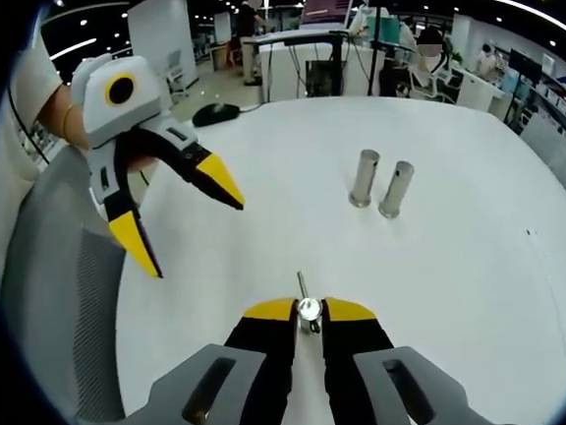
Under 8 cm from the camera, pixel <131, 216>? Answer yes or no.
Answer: No.
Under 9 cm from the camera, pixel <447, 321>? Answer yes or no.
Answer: No.
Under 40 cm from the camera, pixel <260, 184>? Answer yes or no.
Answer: Yes.
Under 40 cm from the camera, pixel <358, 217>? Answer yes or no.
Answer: Yes.
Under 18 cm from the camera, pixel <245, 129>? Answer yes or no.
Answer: No.
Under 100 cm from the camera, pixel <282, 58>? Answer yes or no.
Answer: No.
